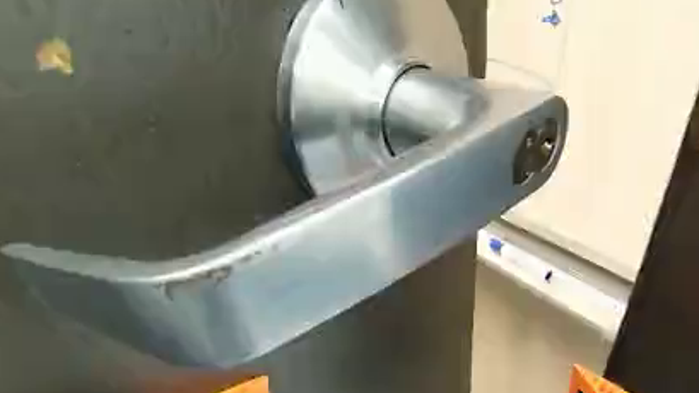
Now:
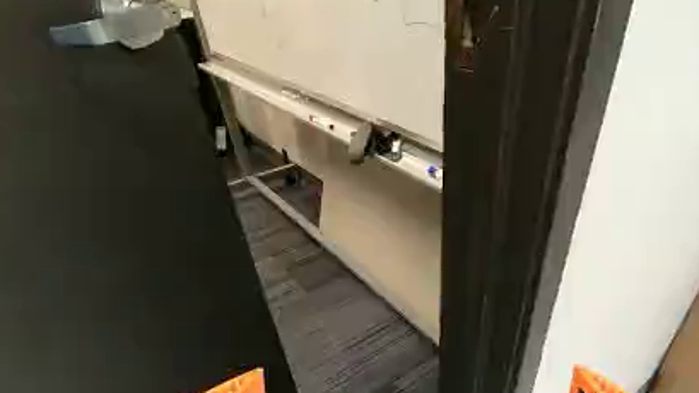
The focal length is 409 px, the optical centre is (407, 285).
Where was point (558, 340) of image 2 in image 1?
out of view
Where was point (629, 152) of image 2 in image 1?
out of view
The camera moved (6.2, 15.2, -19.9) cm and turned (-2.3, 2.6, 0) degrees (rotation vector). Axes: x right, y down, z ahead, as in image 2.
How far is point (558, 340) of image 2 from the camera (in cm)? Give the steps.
Match in image 1: out of view, so can't triangulate
Estimated depth ≈ 50.9 cm
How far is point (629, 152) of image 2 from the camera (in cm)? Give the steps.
Match in image 1: out of view, so can't triangulate
Estimated depth ≈ 37.8 cm
